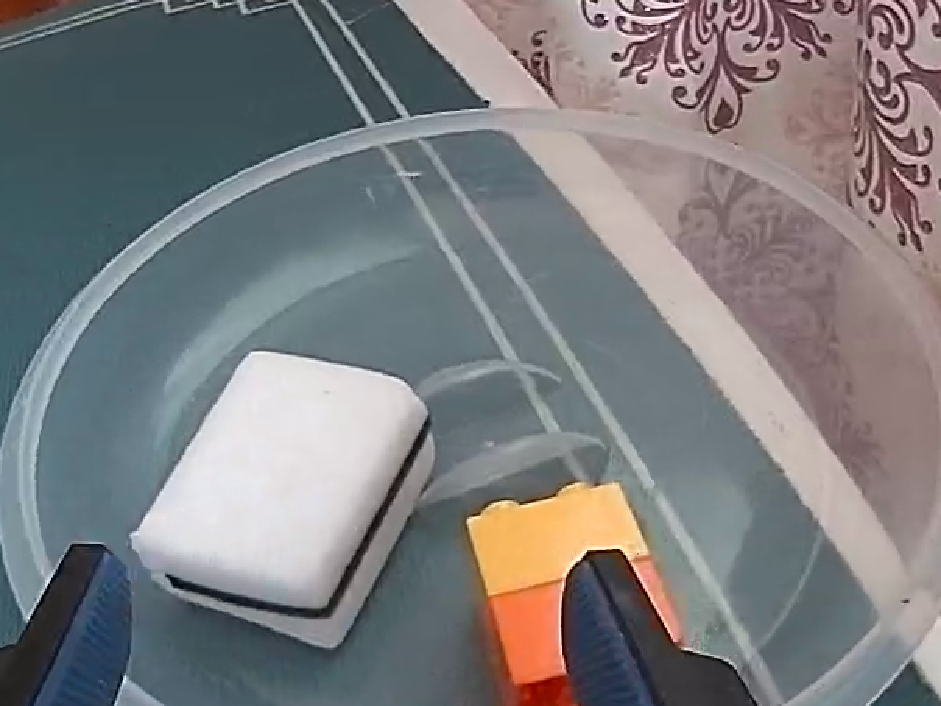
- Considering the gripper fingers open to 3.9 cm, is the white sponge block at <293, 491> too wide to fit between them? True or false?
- true
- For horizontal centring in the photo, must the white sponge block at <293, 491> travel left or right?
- right
